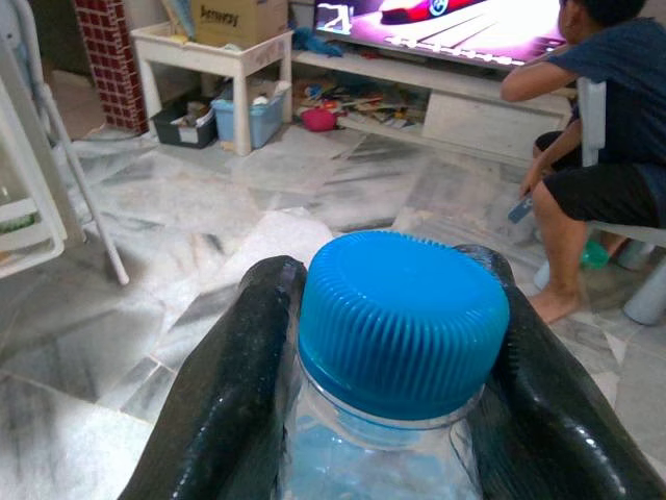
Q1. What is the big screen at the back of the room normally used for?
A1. It is normally used for watching shows, films and other video.

Q2. What's the depth to the blue cap near [400, 317]? Answer in inches.
A2. Around 2 inches.

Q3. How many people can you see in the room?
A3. Just one.

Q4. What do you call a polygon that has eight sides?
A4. An octagon.

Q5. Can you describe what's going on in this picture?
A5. A gripper with dark, shiny fingers is holding a clear plastic bottle in a home with a marble-look floor. In the background, a person in a dark top and black shorts sits facing a television that is switched on. A white table with a cardboard box on it stands nearby, with containers and assorted items around it.

Q6. So is point [324, 309] further from the camera than 1.2 inches, would you say? Write 1 for yes and 0 for no.
A6. 1

Q7. Is the separation between point [149, 293] and the camera under 24 inches? Write 1 for yes and 0 for no.
A7. 0

Q8. What is the distance between the camera and point [561, 157]? Answer in inches.
A8. That's 48 inches.

